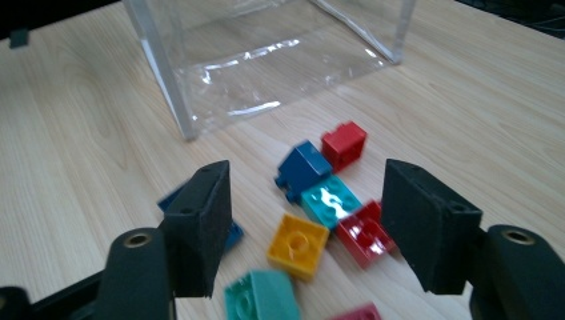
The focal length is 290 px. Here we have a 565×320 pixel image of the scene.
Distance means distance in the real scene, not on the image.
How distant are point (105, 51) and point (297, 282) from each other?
0.363m

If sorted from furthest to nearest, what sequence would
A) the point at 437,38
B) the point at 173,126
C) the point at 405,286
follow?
the point at 437,38 → the point at 173,126 → the point at 405,286

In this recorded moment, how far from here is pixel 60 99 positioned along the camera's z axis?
0.310 metres

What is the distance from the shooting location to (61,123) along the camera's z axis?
0.943 ft

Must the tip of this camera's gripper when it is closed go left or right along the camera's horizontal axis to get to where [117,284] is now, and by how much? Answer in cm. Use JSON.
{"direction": "left", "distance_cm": 3.9}

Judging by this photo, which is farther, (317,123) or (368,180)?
(317,123)

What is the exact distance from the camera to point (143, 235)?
6.6cm

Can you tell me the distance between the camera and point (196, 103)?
0.975ft

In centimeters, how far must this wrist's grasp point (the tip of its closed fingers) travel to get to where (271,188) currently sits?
12.2

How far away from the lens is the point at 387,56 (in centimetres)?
33.1

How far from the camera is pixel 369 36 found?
1.173 feet

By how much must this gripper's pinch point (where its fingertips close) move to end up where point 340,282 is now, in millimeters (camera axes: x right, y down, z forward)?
(29, 73, 76)

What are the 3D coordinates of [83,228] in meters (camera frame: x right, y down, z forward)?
(-0.151, 0.052, 0.218)

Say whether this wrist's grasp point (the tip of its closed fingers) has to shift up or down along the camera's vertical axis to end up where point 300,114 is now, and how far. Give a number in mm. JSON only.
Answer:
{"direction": "up", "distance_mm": 51}

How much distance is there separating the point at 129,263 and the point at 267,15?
0.407m

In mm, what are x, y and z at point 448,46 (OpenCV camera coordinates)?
(196, -135, 340)

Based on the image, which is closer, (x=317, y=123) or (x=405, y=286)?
(x=405, y=286)

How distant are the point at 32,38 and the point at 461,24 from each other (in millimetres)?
565

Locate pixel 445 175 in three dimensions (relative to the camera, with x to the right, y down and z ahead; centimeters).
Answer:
(13.3, 1.2, 23.4)

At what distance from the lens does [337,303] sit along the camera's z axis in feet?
0.594

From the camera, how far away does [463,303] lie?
0.585 feet

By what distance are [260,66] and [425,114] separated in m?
0.182

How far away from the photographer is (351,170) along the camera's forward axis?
0.239 meters

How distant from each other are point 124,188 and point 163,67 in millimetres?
104

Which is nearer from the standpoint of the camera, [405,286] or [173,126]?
[405,286]

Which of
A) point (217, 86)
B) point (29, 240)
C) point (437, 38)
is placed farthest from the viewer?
point (437, 38)

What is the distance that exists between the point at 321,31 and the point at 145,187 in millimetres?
281
